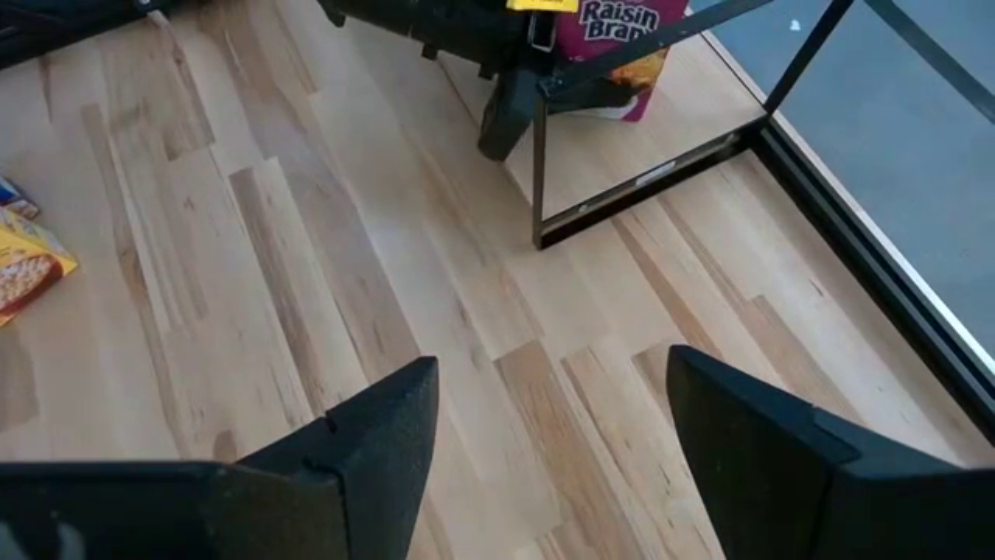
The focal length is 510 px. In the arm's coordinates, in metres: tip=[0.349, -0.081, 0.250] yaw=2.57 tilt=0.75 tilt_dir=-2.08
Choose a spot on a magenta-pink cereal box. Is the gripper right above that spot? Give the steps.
Magenta-pink cereal box: pixel (607, 24)
Going straight down, the gripper lands at: (545, 450)
Gap right in the image ≈ 0.045 m
Gap up in the image ≈ 0.254 m
Image right, in the arm's axes = (cos(yaw), sin(yaw)) = (cos(2.57), sin(2.57)) = (-0.841, 0.541)
Image up, in the arm's axes = (-sin(yaw), cos(yaw)) = (-0.541, -0.841)
Move = gap right × image right + gap up × image up = 0.045 × (-0.841, 0.541) + 0.254 × (-0.541, -0.841) = (-0.175, -0.189) m
New position = tip + move = (0.349, -0.081) + (-0.175, -0.189) = (0.174, -0.270) m
Distance to move = √((-0.175)² + (-0.189)²) = 0.258 m
Lined up (within 0.02 m)? 0.258 ≥ 0.02, so no
